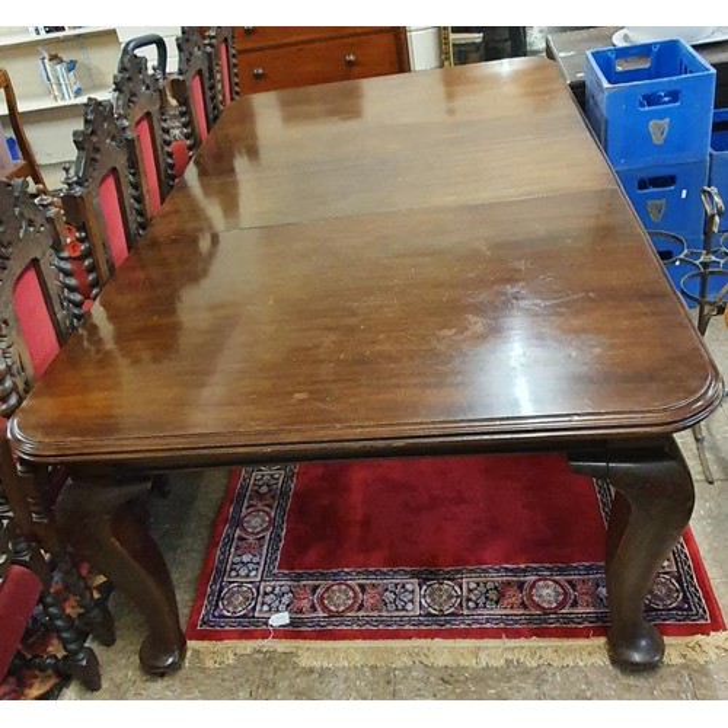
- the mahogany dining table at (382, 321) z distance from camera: 247.8 centimetres
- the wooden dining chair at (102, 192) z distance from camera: 304.6 centimetres
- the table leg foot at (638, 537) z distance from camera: 242.7 centimetres
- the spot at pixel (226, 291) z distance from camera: 267.5 centimetres
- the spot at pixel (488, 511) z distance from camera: 309.4 centimetres
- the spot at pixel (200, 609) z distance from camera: 295.8 centimetres
